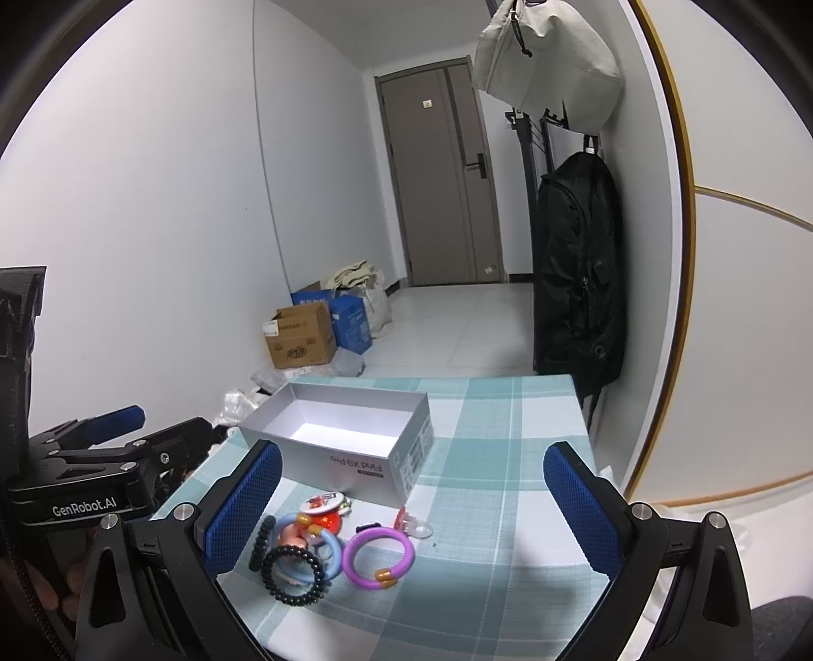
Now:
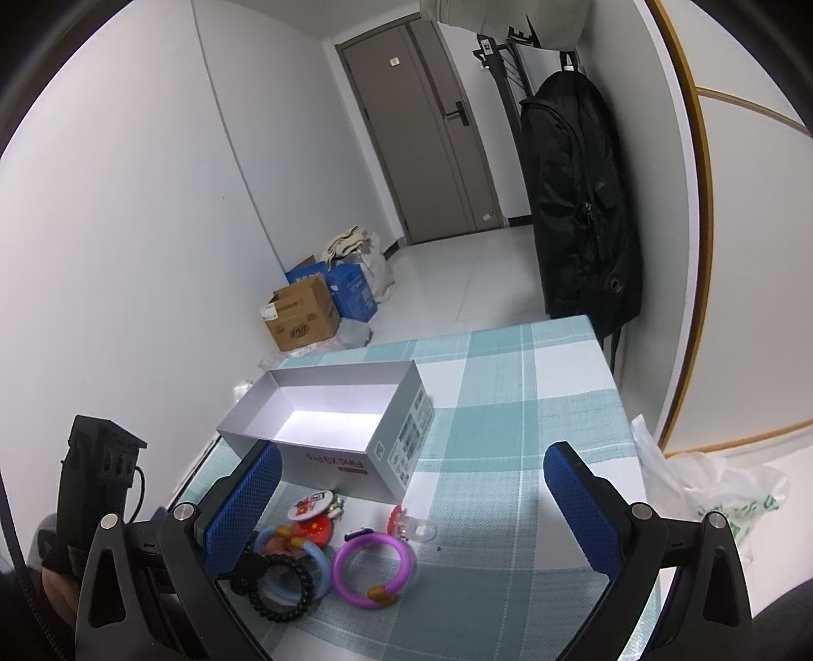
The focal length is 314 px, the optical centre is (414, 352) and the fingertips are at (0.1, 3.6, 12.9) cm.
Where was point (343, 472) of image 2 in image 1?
[361, 474]
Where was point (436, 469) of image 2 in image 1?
[434, 484]
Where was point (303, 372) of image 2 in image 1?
[319, 389]
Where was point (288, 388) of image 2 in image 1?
[304, 401]
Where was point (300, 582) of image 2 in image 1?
[312, 569]
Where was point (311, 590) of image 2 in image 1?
[322, 577]
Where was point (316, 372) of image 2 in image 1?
[332, 391]
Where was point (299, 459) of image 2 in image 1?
[318, 461]
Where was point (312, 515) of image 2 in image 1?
[325, 510]
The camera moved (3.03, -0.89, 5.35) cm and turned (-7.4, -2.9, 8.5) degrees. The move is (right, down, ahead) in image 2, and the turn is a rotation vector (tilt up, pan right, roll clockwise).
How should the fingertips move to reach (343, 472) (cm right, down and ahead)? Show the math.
Match in image 1: (361, 474)
Lens distortion: small
Corrected for the turn = (361, 474) rotated by (7.4, 2.9, -8.5) degrees = (394, 434)
Shift in x = 394 - 343 = 51 px
Pixels from centre = 394 - 414 = -20 px
Depth = (focal length × move right - pixels from centre × move ahead) / shift = (314 × 3.03 - (-20) × 5.35) / 51 = (951.42 - (-107)) / 51 = 1058.42 / 51 = 20.8 cm
Right of the camera ≈ -5.0 cm
Down from the camera ≈ 8.5 cm
From the fingertips = (right, down, depth) - fingertips = (-5.0, 8.5, 20.8) - (0.1, 3.6, 12.9) = (-5.1, 4.9, 7.9) cm
Would closing now pinch that exact spot? no
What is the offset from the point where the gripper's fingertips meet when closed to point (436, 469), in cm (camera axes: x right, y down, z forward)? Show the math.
Match in image 1: (434, 484)
Lens distortion: too large to triangulate
Depth by eye ≈ 22.7 cm
Right of the camera ≈ 1.7 cm
Down from the camera ≈ 8.9 cm
From the fingertips = (right, down, depth) - fingertips = (1.7, 8.9, 22.7) - (0.1, 3.6, 12.9) = (1.6, 5.3, 9.8) cm
Would closing now pinch that exact spot? no
